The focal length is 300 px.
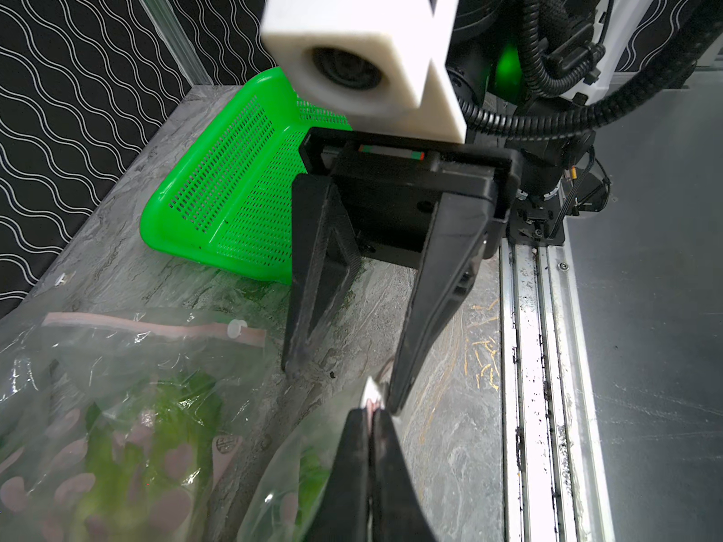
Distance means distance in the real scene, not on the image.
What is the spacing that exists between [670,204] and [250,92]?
66.3 centimetres

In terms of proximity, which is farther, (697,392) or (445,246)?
(697,392)

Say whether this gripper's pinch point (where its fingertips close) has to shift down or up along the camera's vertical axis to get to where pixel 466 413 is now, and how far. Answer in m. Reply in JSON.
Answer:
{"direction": "down", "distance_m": 0.096}

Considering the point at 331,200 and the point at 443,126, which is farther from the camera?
the point at 331,200

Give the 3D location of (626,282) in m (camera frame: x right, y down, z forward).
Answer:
(0.329, 0.012, 0.360)

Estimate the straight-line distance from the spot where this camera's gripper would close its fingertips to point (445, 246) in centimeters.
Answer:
6.4

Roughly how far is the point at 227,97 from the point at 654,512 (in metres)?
0.917

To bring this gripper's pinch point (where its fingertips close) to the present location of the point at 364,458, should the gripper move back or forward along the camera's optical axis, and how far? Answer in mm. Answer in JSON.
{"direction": "back", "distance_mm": 23}

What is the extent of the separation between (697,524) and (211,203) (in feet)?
2.137

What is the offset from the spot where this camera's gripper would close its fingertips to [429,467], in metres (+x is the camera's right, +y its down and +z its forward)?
(0.065, 0.139, 0.215)

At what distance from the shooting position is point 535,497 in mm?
287

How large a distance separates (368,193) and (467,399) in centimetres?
28.1

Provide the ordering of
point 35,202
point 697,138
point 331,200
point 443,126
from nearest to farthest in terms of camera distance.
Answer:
1. point 443,126
2. point 331,200
3. point 697,138
4. point 35,202

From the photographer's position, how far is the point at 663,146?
0.441 meters

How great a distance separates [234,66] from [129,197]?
0.408 m

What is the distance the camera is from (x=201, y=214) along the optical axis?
0.477m

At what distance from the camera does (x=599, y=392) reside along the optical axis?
31.4 cm

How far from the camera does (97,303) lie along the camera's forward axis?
47.4 cm

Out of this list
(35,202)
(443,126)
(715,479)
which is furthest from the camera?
(35,202)

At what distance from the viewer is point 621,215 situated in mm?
401

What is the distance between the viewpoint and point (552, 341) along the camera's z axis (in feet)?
1.130

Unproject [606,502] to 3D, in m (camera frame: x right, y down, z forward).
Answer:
(0.224, 0.197, 0.276)

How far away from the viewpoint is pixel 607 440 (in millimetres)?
295

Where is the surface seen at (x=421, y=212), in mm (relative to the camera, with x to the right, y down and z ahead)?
(28, -25, 136)

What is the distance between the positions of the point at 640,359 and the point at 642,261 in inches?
4.83

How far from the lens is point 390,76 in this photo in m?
0.071
